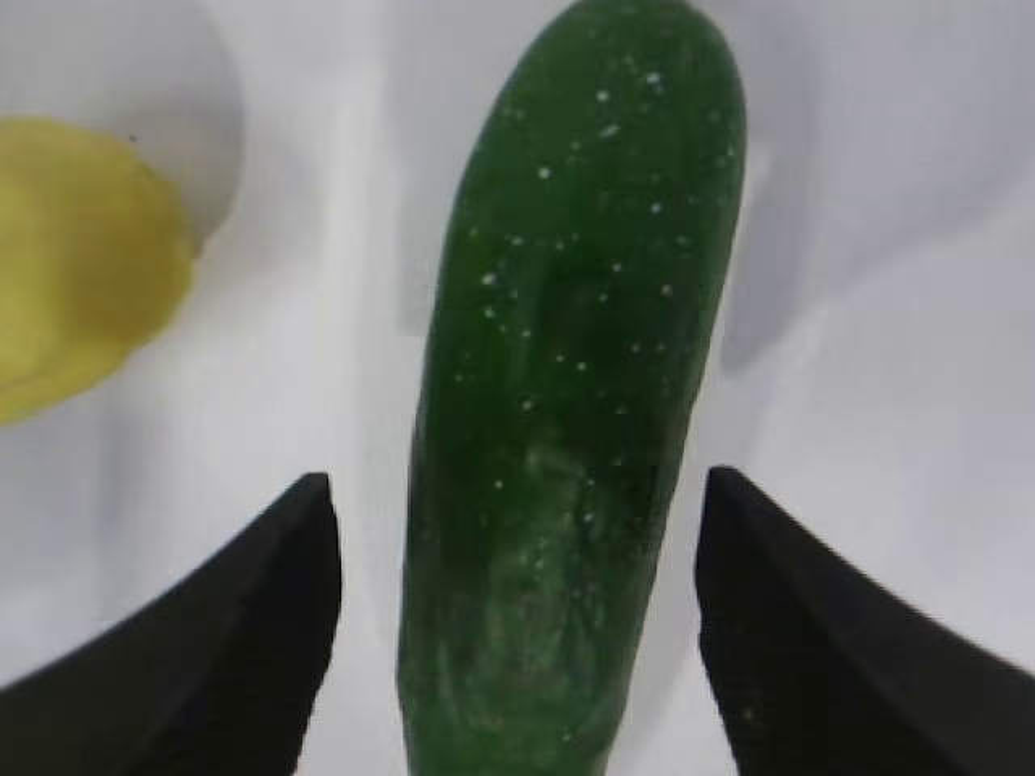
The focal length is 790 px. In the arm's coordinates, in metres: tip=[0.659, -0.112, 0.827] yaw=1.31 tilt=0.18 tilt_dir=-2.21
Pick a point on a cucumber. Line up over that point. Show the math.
Cucumber: pixel (566, 404)
Going straight down, the gripper lands at: (514, 525)
Error right in the picture ≈ 0.008 m
Error up in the picture ≈ 0.021 m
Picture right, in the arm's axes = (cos(yaw), sin(yaw)) = (cos(1.31), sin(1.31)) = (0.258, 0.966)
Picture up, in the arm's axes = (-sin(yaw), cos(yaw)) = (-0.966, 0.258)
Move = error right · picture right + error up · picture up = 0.008 · (0.258, 0.966) + 0.021 · (-0.966, 0.258) = (-0.018, 0.013) m
Goal = tip + move = (0.659, -0.112) + (-0.018, 0.013) = (0.641, -0.099) m
Distance to move = √((-0.018)² + 0.013²) = 0.022 m
Lined up before the move (within 0.02 m)? 0.022 ≥ 0.02, so no
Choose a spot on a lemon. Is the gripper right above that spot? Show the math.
Lemon: pixel (71, 265)
Going straight down, the gripper lands at: (514, 525)
Error right in the picture ≈ -0.065 m
Error up in the picture ≈ 0.039 m
Picture right, in the arm's axes = (cos(yaw), sin(yaw)) = (cos(1.31), sin(1.31)) = (0.258, 0.966)
Picture up, in the arm's axes = (-sin(yaw), cos(yaw)) = (-0.966, 0.258)
Move = error right · picture right + error up · picture up = -0.065 · (0.258, 0.966) + 0.039 · (-0.966, 0.258) = (-0.054, -0.053) m
Goal = tip + move = (0.659, -0.112) + (-0.054, -0.053) = (0.605, -0.165) m
Distance to move = √((-0.054)² + (-0.053)²) = 0.076 m
Lined up (within 0.02 m)? 0.076 ≥ 0.02, so no
